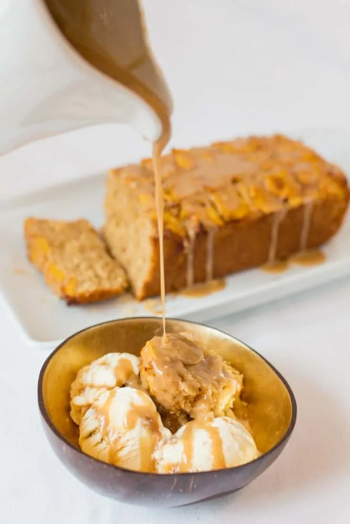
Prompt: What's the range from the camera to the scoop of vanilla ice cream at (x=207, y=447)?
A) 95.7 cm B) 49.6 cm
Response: B) 49.6 cm

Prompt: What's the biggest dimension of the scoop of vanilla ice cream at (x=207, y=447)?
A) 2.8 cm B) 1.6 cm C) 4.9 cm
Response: C) 4.9 cm

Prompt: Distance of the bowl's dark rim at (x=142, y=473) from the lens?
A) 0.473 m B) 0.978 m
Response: A) 0.473 m

